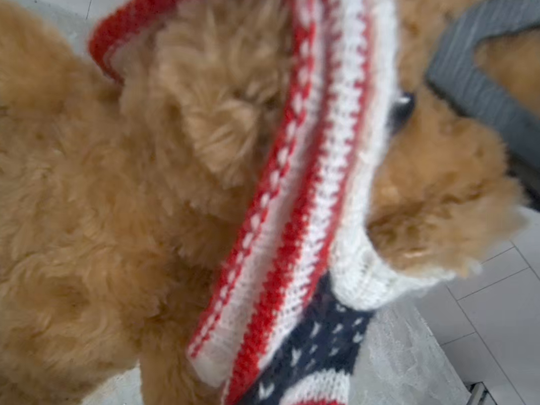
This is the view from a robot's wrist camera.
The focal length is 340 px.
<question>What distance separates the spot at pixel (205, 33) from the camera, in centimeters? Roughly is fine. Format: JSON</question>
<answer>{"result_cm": 7}</answer>
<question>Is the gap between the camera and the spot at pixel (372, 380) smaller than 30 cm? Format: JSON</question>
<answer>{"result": false}</answer>
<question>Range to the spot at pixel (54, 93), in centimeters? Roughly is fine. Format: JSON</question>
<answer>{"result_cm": 12}</answer>
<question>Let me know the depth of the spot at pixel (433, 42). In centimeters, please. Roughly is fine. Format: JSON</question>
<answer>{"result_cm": 9}</answer>
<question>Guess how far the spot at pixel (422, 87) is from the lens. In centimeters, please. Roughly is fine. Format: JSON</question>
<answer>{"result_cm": 9}</answer>
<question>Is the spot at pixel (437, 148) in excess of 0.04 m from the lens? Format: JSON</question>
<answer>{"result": true}</answer>
